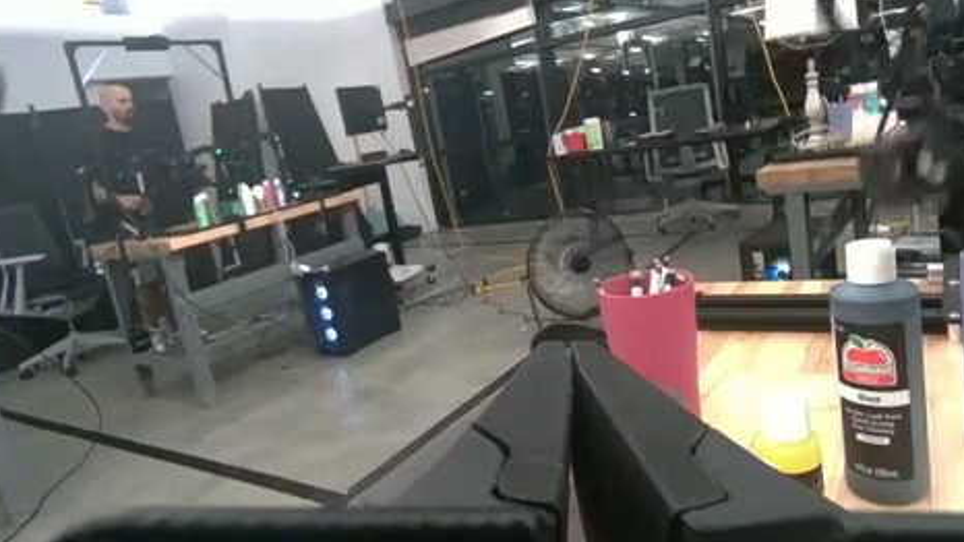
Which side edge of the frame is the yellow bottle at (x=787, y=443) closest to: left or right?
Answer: Right.
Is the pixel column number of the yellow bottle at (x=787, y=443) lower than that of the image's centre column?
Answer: No.
